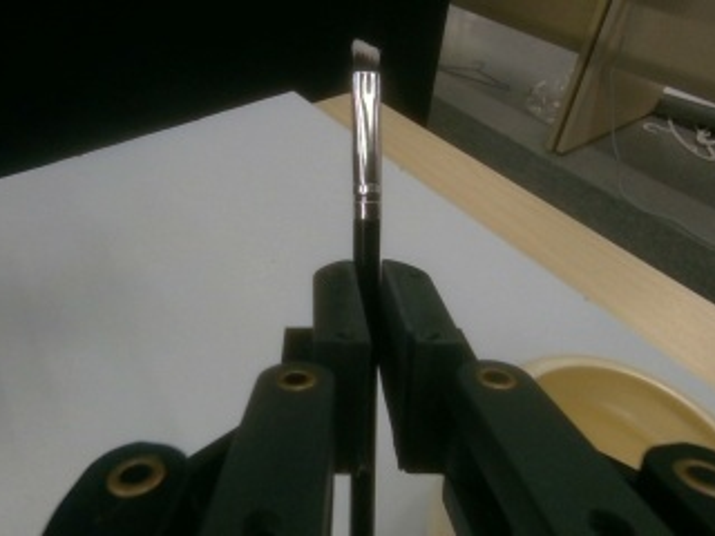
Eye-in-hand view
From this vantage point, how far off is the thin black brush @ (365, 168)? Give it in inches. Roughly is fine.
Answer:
4 in
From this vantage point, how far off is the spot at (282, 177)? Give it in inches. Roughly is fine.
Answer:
17 in
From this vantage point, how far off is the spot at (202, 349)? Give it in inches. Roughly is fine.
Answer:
12 in
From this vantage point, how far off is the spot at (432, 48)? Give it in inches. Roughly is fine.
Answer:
51 in
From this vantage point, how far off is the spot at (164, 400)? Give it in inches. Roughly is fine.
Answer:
11 in
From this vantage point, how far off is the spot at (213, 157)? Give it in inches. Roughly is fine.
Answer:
18 in
